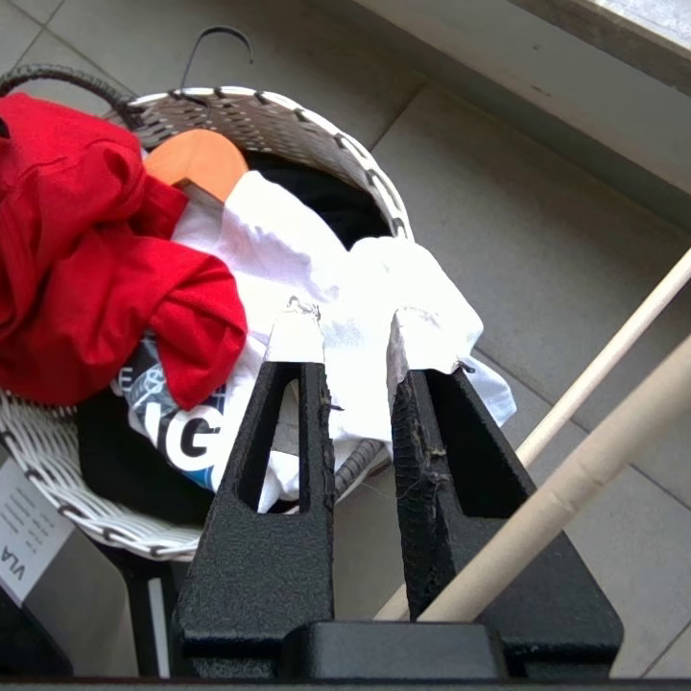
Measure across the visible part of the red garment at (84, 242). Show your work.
Real size ≈ 20.9 cm
Endpoints: (24, 397), (128, 131)
Apparent size = sqrt((128 - 24)^2 + (397 - 131)^2) = 286 px
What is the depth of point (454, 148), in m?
0.75
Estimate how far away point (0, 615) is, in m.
0.56
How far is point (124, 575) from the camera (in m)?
0.53
